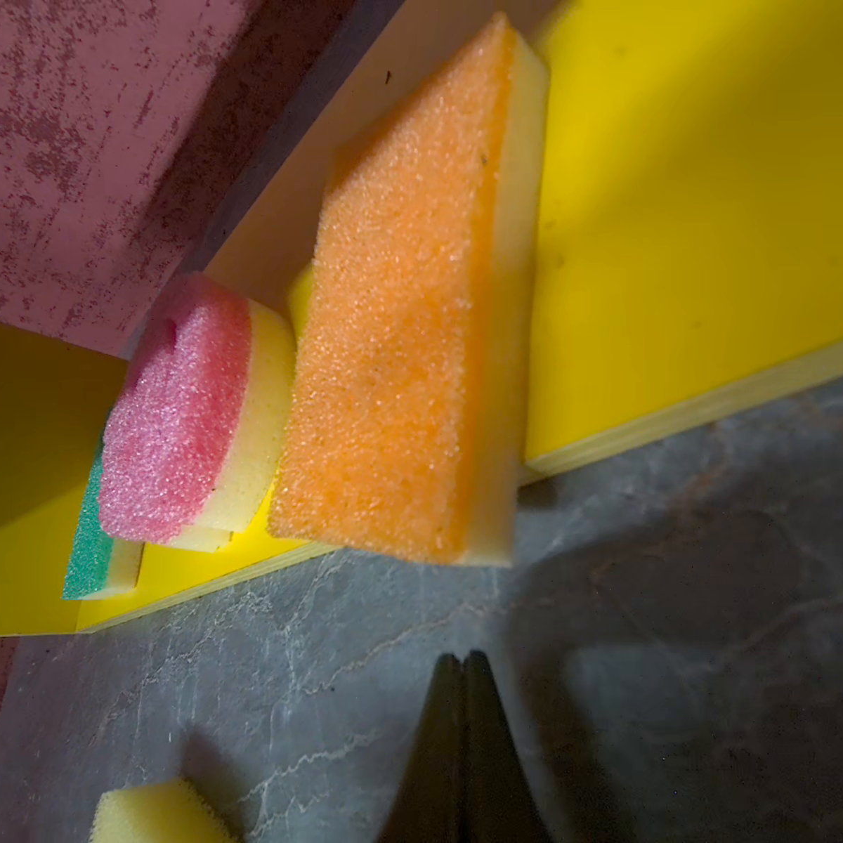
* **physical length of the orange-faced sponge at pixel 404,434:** 11 cm
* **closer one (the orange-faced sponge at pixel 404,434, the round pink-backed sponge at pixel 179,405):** the orange-faced sponge
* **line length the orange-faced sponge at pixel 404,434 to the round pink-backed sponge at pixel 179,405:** 10 cm
